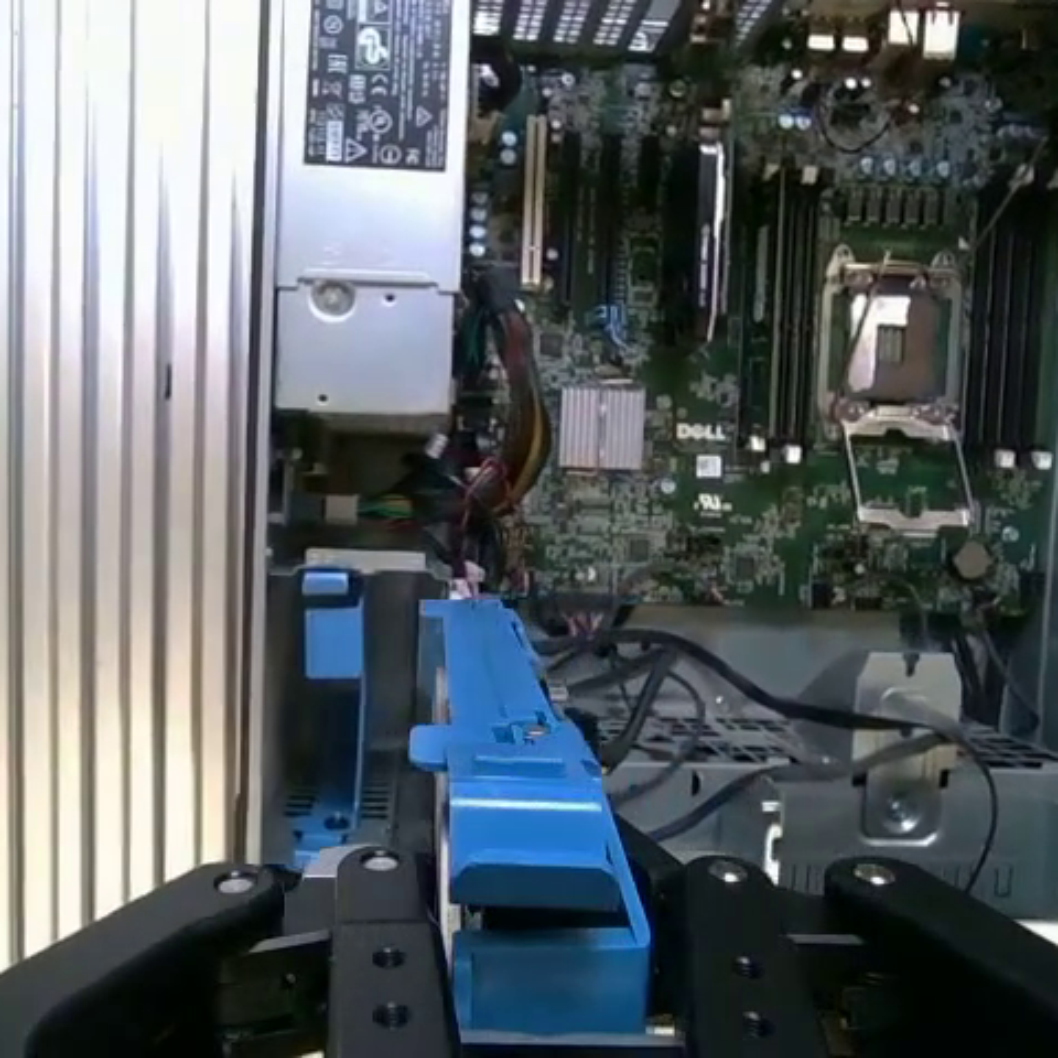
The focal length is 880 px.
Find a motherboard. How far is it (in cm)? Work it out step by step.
Location: (785, 258)
Endpoints: (752, 603), (770, 50)
Apparent size = sqrt((770 - 752)^2 + (603 - 50)^2) = 553 px
Real size: about 29.6 cm
Depth = focal length * real size / apparent size = 880 * 29.6 / 553 = 47.1 cm
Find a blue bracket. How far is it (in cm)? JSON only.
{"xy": [536, 843], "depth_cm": 11.3}
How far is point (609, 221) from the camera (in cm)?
46.3
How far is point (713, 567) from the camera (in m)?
0.48
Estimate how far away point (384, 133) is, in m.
0.31
